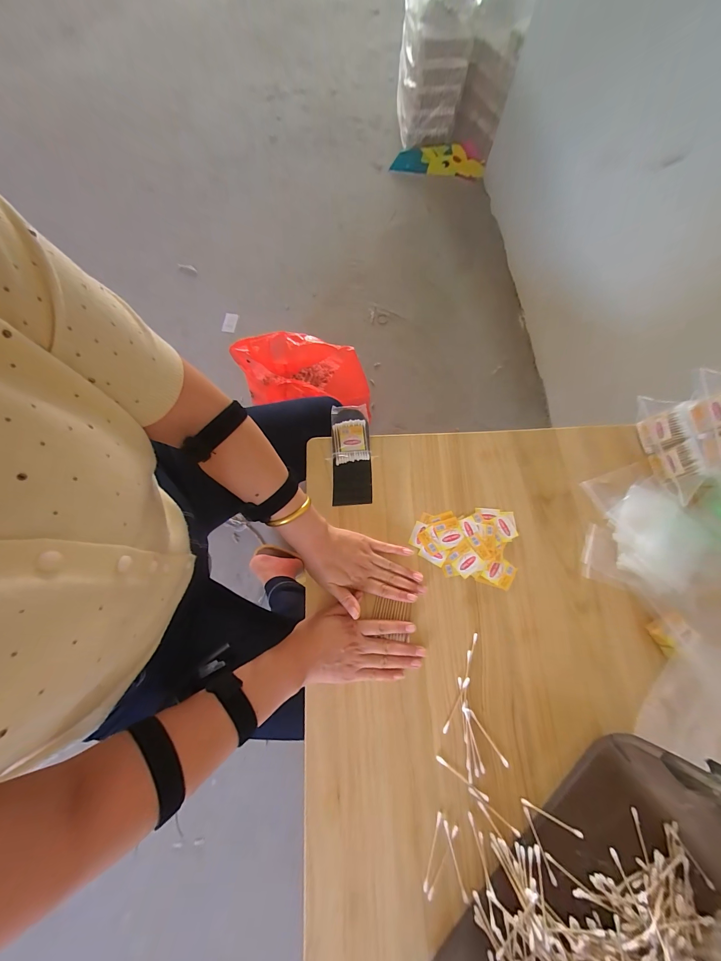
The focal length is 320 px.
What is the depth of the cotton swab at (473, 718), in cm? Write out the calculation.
Edge pixels: (463, 707), (505, 768)
True span ≈ 9.6 cm
Span in pixels = √((505 - 463)² + (768 - 707)²) = 74 px
Distance = focal length × true span / span in pixels = 320 × 9.6 / 74 = 41.5 cm
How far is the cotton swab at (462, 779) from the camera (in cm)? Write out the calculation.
Edge pixels: (437, 755), (487, 802)
True span ≈ 8.6 cm
Span in pixels = √((487 - 437)² + (802 - 755)²) = 69 px
Distance = focal length × true span / span in pixels = 320 × 8.6 / 69 = 39.9 cm
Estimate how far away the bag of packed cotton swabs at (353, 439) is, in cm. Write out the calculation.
Edge pixels: (347, 406), (352, 462)
True span ≈ 9.6 cm
Span in pixels = √((352 - 347)² + (462 - 406)²) = 56 px
Distance = focal length × true span / span in pixels = 320 × 9.6 / 56 = 54.9 cm
